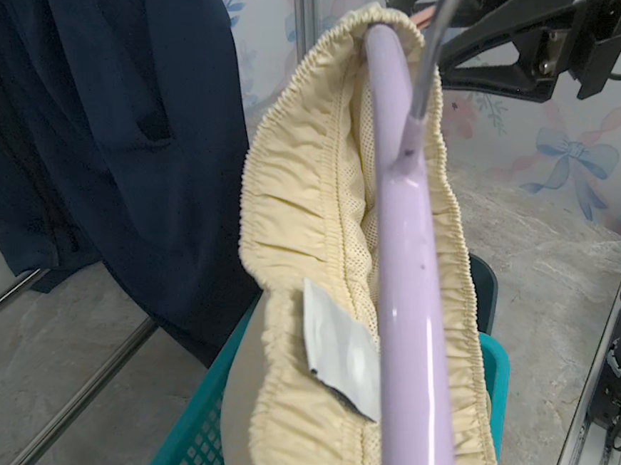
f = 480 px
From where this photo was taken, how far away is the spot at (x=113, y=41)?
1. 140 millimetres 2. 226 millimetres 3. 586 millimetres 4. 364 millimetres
4.
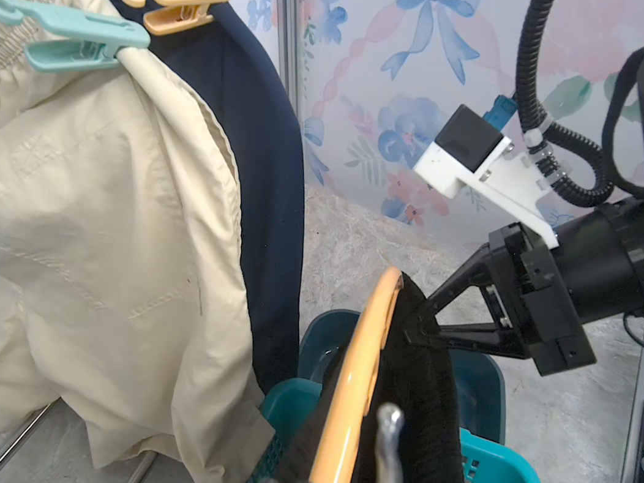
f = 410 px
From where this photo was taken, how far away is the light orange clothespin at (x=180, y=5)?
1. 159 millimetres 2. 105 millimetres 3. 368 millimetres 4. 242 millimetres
4.
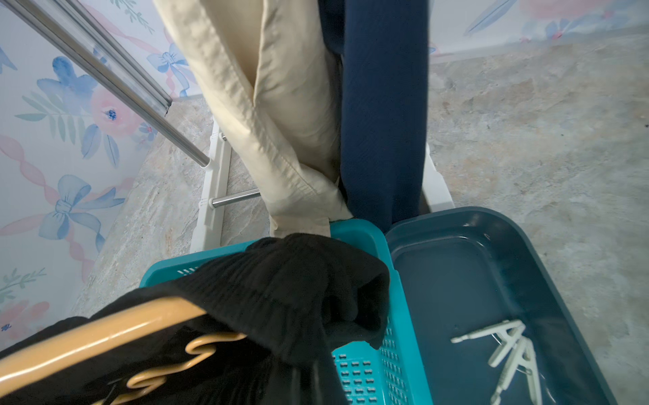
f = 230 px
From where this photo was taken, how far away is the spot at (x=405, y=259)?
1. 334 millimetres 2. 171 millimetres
1.
